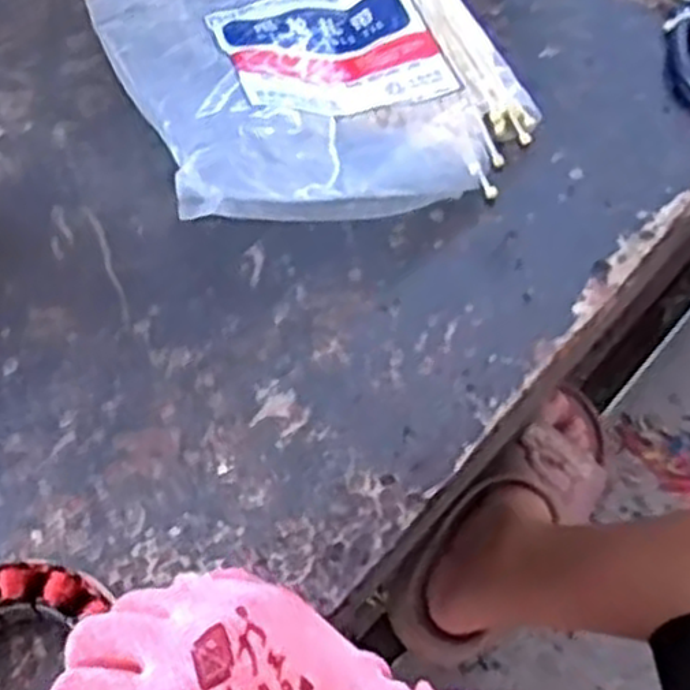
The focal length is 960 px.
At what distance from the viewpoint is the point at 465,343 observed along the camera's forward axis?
1.482 feet

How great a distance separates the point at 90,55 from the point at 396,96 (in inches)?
7.37

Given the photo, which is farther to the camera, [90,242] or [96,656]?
[90,242]

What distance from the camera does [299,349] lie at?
0.45 meters

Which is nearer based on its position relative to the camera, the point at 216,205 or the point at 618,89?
the point at 216,205

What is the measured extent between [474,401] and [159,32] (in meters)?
0.29

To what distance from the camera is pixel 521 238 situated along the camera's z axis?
48.2 cm

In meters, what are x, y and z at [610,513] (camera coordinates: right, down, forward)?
(0.257, 0.163, 0.994)

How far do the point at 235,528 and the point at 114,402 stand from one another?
0.272 ft

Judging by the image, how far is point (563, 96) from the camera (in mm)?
522

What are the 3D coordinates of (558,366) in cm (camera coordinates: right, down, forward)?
(9.6, 0.9, 45.2)

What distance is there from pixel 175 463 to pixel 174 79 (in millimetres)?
204

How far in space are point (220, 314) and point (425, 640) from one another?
15.67 inches

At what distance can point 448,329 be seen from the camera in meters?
0.45

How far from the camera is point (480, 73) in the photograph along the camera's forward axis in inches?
20.54

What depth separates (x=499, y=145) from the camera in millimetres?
508

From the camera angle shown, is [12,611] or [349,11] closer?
[12,611]

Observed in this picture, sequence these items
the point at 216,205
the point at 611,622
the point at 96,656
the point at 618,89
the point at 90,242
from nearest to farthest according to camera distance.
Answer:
the point at 96,656 < the point at 216,205 < the point at 90,242 < the point at 618,89 < the point at 611,622

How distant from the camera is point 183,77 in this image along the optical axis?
0.49 meters

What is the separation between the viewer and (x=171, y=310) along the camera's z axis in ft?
1.51

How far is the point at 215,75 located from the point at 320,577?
0.25 meters

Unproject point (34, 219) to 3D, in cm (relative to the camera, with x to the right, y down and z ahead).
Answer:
(-16.2, -6.6, 48.8)

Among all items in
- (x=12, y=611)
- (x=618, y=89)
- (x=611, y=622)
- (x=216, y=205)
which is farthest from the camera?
(x=611, y=622)
